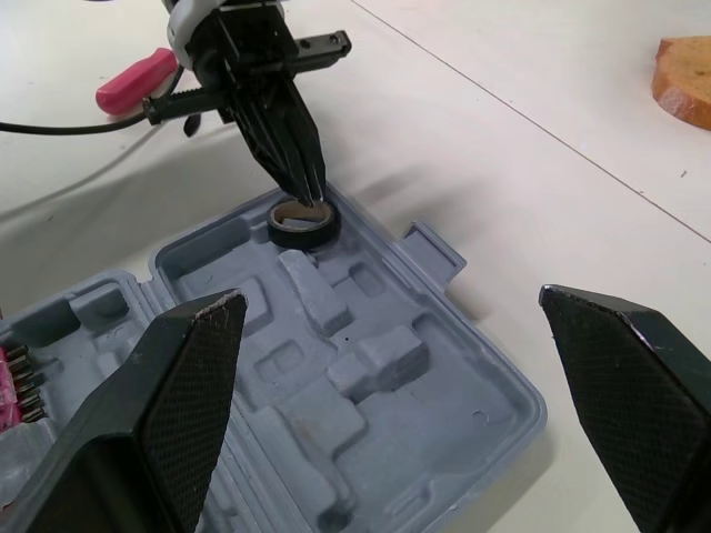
The distance from the camera to the black tape roll seen at column 302, row 225 is 26.8 centimeters.
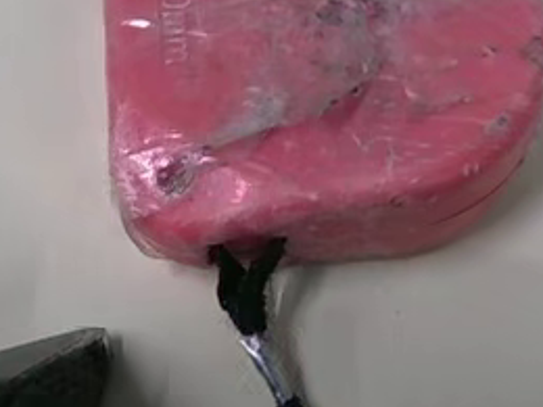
The distance from the camera to the point at column 491, row 207 is 10.6 centimeters.
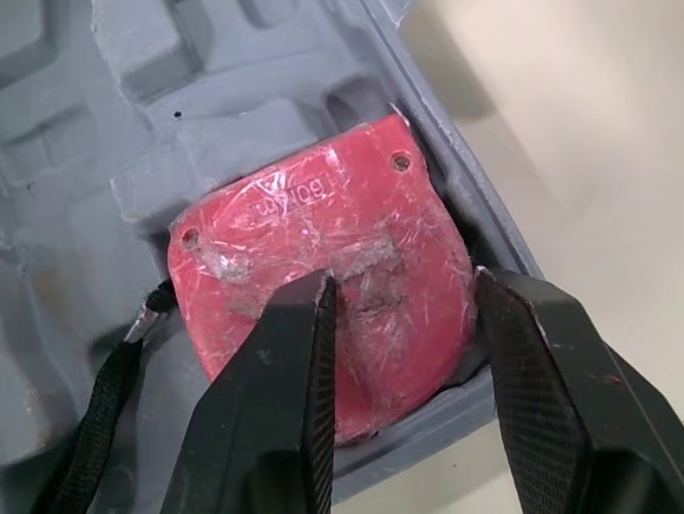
The distance from the camera to the red tape measure seen at column 290, row 236 is 10.5 centimeters.
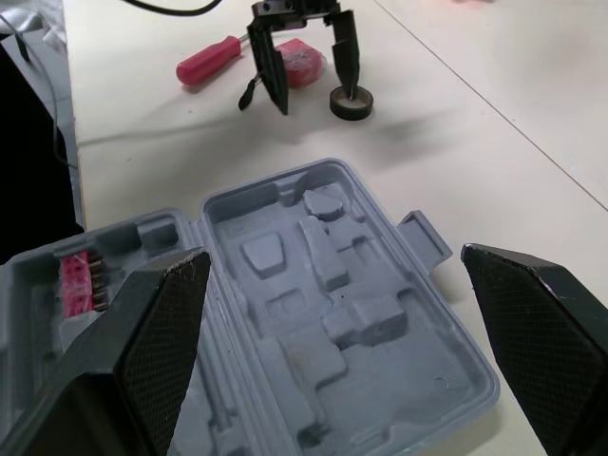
The distance from the camera to the point at column 317, row 413 is 19.9 centimeters.
